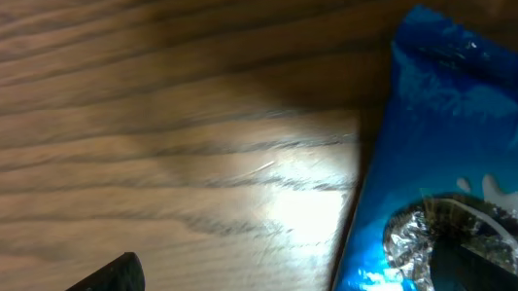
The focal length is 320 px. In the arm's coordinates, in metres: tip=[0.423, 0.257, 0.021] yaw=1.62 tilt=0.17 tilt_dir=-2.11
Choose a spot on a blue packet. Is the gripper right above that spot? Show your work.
Blue packet: at (481, 166)
Going straight down, the gripper lands at: (289, 223)
Error right in the image ≈ 0.053 m
Error up in the image ≈ 0.036 m
Image right, in the arm's axes = (cos(yaw), sin(yaw)) = (cos(1.62), sin(1.62)) = (-0.049, 0.999)
Image up, in the arm's axes = (-sin(yaw), cos(yaw)) = (-0.999, -0.049)
Move = error right · image right + error up · image up = 0.053 · (-0.049, 0.999) + 0.036 · (-0.999, -0.049) = (-0.039, 0.051) m
New position = tip + move = (0.423, 0.257) + (-0.039, 0.051) = (0.384, 0.308) m
Length of the move = √((-0.039)² + 0.051²) = 0.064 m
Lined up (within 0.02 m)? 0.064 ≥ 0.02, so no
